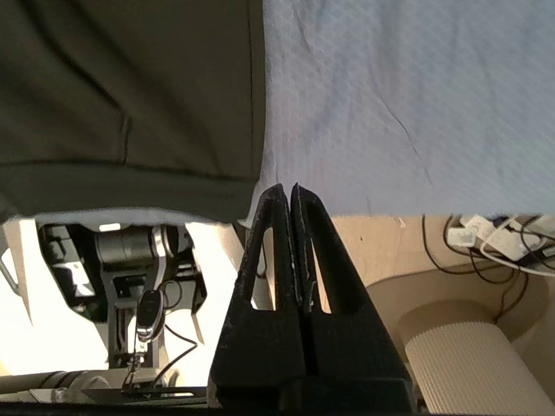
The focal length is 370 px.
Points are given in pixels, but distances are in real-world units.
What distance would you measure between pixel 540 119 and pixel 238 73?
236 millimetres

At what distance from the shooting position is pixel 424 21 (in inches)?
10.14

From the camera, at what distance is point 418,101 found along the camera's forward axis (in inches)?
11.38

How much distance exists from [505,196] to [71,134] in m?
0.38

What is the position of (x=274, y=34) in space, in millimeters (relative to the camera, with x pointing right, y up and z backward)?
(-2, 117, -255)

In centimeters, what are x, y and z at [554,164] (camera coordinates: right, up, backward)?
(23.6, 3.7, -33.4)

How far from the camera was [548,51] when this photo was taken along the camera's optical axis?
27.3 centimetres

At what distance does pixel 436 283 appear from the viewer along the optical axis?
111.2 centimetres

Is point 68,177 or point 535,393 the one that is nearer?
point 68,177

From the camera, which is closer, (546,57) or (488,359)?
(546,57)

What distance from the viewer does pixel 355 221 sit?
97.8cm

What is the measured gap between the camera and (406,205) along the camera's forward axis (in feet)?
1.20

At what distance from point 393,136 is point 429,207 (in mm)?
99

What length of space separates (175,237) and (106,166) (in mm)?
578

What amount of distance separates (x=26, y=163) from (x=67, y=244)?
57.2 cm

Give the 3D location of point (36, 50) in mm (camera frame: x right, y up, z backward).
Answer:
(-166, 109, -248)

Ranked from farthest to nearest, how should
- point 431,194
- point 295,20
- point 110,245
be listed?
point 110,245 → point 431,194 → point 295,20

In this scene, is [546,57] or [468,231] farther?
[468,231]

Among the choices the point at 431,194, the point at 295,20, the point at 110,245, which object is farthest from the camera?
the point at 110,245

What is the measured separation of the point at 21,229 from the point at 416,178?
0.77 metres

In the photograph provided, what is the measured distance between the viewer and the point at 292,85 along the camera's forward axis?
10.79 inches

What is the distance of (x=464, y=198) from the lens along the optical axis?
1.184ft

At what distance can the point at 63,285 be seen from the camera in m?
0.83
